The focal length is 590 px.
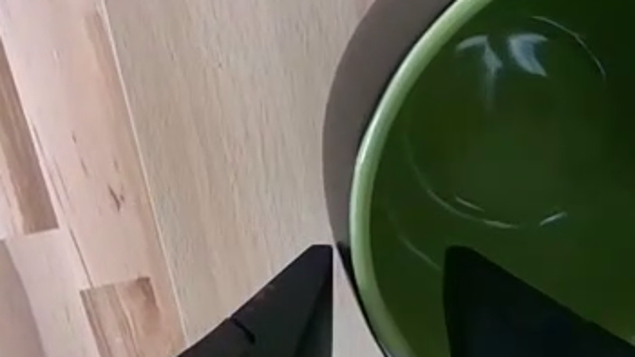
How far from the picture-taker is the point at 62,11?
1.073 feet

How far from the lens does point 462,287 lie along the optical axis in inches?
3.57

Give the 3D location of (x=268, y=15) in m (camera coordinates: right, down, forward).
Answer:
(-0.015, -0.050, 0.181)

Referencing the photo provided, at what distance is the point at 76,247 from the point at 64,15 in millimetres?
134

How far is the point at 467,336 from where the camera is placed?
0.089m

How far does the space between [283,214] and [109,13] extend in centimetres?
8.3

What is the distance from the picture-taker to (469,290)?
0.289 feet

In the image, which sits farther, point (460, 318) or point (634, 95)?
point (634, 95)

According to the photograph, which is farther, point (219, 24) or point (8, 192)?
point (8, 192)

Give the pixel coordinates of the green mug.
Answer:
[630,153]

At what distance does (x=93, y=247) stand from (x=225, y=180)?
0.199m

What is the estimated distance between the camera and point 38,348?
0.371m

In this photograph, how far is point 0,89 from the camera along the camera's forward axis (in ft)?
1.105

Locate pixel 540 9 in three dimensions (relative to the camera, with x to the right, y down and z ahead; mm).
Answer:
(56, -42, 144)

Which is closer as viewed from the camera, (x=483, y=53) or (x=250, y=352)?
(x=250, y=352)

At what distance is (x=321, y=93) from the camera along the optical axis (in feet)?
0.609

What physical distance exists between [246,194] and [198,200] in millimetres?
16

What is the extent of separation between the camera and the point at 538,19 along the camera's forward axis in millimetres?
146
